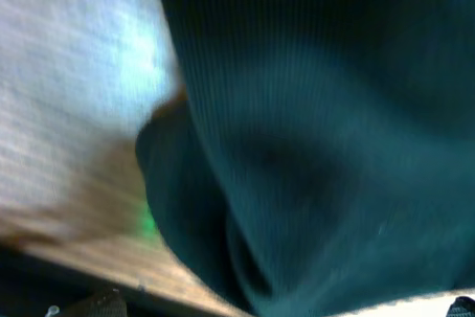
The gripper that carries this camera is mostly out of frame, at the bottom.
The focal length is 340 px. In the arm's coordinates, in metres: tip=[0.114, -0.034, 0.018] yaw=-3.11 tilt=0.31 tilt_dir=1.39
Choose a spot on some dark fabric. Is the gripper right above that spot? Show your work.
Dark fabric: pixel (469, 198)
Where the gripper would land: (291, 223)
Offset right in the picture ≈ 0.051 m
Offset up in the picture ≈ 0.022 m
Picture right, in the arm's axes = (cos(yaw), sin(yaw)) = (cos(-3.11), sin(-3.11)) = (-1.000, -0.032)
Picture up, in the arm's axes = (-sin(yaw), cos(yaw)) = (0.032, -1.000)
Move = offset right × picture right + offset up × picture up = 0.051 × (-1.000, -0.032) + 0.022 × (0.032, -1.000) = (-0.050, -0.024) m
Goal = tip + move = (0.114, -0.034) + (-0.050, -0.024) = (0.064, -0.058) m
Length of the move = √((-0.050)² + (-0.024)²) = 0.055 m
Lined up (within 0.02 m)? 0.055 ≥ 0.02, so no
